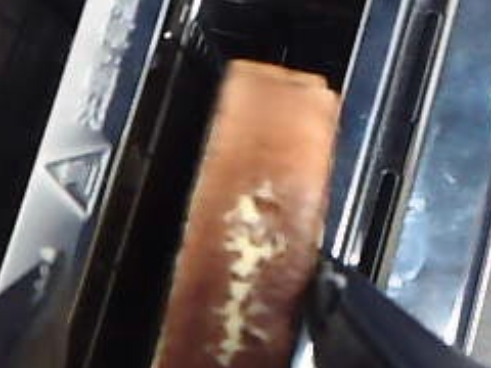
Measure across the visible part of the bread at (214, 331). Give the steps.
Physical size ≈ 1.7 cm
Edges: (165, 319), (291, 352)
Size in the image = √((291 - 165)² + (352 - 319)²) = 130 px
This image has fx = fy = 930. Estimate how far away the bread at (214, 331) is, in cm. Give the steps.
Depth = focal length × physical size / size in the image = 930 × 1.7 / 130 = 12.2 cm
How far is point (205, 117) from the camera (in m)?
0.210
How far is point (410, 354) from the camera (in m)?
0.098
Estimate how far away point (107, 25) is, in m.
0.183
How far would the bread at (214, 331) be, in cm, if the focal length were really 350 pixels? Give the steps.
Depth = focal length × physical size / size in the image = 350 × 1.7 / 130 = 4.6 cm
